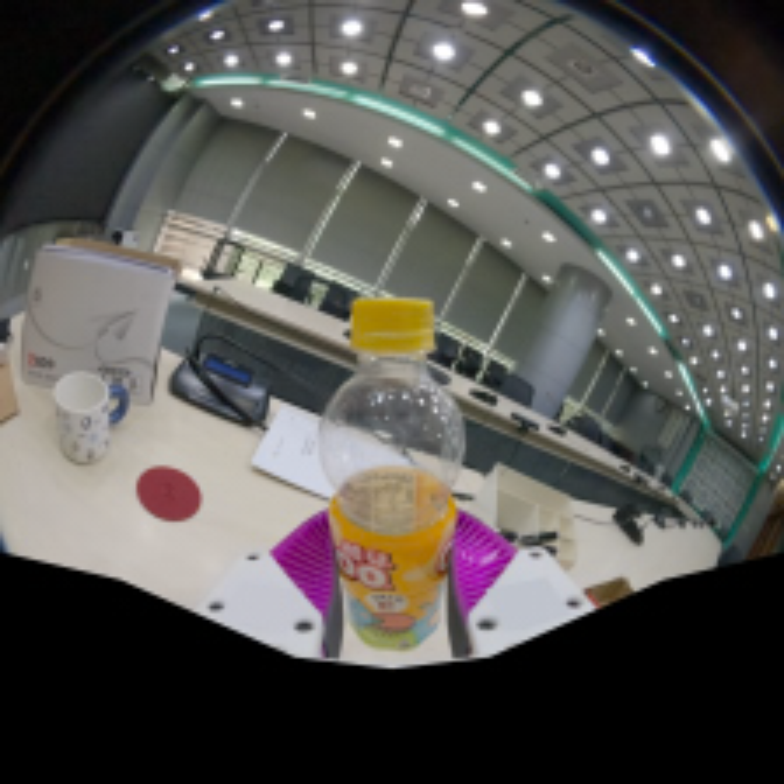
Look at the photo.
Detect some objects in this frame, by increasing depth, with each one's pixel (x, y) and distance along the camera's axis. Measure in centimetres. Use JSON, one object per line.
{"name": "red round coaster", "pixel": [173, 495], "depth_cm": 28.1}
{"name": "white paper", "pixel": [288, 449], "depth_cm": 48.9}
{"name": "white box", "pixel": [512, 502], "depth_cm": 51.2}
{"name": "black conference microphone", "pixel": [624, 516], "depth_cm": 89.5}
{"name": "black conference microphone", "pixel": [526, 425], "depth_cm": 195.1}

